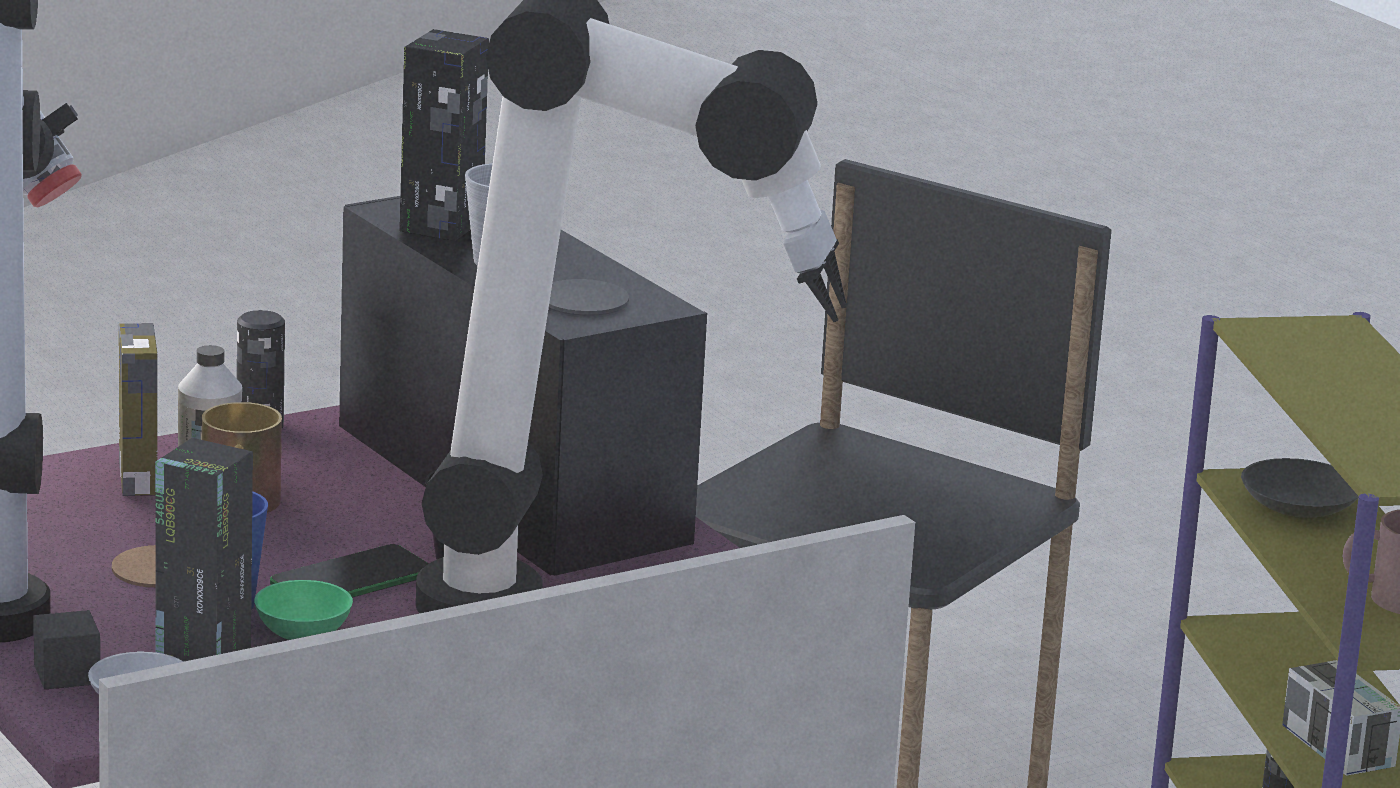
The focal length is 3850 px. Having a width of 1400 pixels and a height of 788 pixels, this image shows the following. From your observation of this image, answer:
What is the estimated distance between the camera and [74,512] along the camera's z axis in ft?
13.431

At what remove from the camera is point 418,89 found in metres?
4.120

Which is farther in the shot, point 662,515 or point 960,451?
point 960,451

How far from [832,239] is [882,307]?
1.629m

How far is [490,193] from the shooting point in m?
3.738

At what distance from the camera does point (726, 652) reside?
147.66 inches

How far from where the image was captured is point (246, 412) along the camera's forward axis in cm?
414.9

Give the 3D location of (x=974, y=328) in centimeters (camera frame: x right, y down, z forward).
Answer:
(37.6, -9.0, 526.9)

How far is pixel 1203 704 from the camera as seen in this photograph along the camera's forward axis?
573.0cm

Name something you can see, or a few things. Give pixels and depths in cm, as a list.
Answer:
- bowl [303, 607]: 387.9 cm

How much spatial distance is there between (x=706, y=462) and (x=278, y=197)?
4.908 feet

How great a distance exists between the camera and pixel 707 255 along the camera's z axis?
7432mm

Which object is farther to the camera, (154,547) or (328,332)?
(328,332)

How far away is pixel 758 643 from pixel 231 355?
10.475ft

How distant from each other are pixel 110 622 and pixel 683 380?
0.644 m

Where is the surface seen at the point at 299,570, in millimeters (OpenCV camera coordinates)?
(-413, 182, 3969)

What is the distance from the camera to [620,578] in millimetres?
3660
